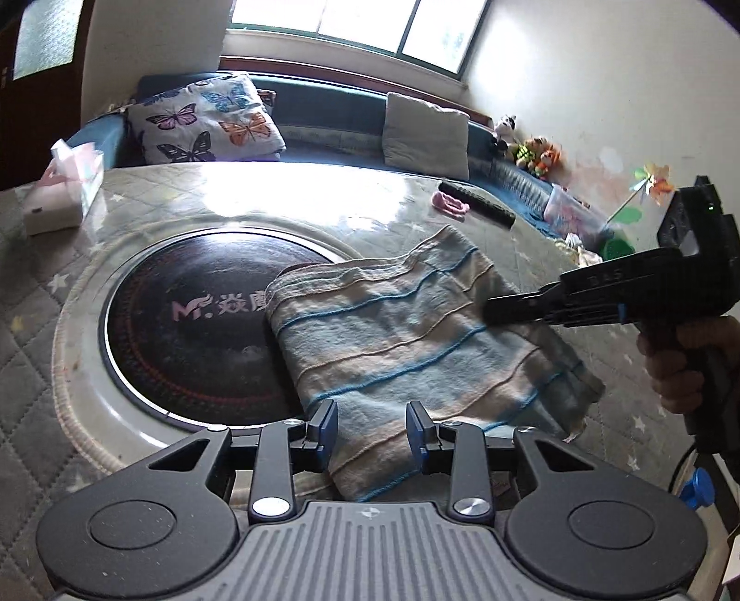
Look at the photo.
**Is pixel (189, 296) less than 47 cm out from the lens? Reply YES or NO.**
YES

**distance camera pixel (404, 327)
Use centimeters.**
The range from the camera to pixel (404, 327) is 23.9 cm.

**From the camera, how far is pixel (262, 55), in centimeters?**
Measured from the camera, pixel (262, 55) is 169.8 cm away.

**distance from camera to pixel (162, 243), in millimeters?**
The range from the camera to pixel (162, 243) is 296 mm.

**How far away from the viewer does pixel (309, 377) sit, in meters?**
The distance from the camera to pixel (309, 377) is 0.206 m.

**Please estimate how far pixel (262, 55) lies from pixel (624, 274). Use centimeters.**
The 3D distance between pixel (262, 55) and pixel (624, 274) comes to 252.5 cm.

